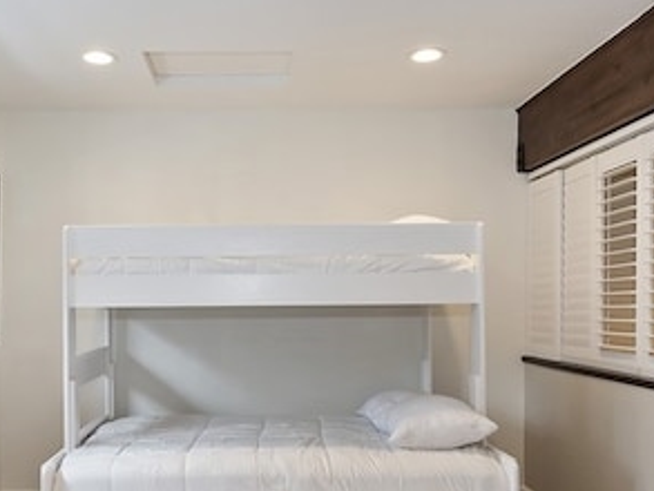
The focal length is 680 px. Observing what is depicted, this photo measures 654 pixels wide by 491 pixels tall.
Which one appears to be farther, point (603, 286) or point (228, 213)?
point (228, 213)

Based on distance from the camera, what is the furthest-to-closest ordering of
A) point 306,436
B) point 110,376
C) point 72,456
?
1. point 110,376
2. point 306,436
3. point 72,456

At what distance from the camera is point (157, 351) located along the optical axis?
12.6 ft

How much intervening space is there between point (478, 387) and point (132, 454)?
4.84 feet

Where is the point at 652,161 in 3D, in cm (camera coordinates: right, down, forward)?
(133, -33, 302)

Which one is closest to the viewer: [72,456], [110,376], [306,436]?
[72,456]

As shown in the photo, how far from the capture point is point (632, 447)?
2931 millimetres

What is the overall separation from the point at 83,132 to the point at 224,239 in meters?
1.60

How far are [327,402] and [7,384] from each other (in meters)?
1.87

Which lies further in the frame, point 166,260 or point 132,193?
point 132,193

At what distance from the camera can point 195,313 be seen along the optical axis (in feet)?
12.7

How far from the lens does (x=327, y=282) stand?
112 inches

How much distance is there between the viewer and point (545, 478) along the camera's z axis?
3.75 meters

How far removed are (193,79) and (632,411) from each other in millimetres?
2623

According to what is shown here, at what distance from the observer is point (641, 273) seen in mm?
3004

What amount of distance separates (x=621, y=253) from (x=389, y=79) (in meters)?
1.37

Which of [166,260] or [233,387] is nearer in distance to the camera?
[166,260]

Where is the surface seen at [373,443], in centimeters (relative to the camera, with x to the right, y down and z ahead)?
(19, 84, 283)

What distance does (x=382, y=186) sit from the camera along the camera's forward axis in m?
4.06

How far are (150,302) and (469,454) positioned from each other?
1428mm

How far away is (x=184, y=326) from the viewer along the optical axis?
12.7 feet

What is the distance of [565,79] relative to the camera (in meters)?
3.61

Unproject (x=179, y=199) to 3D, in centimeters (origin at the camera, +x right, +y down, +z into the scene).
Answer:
(-87, -26, 395)
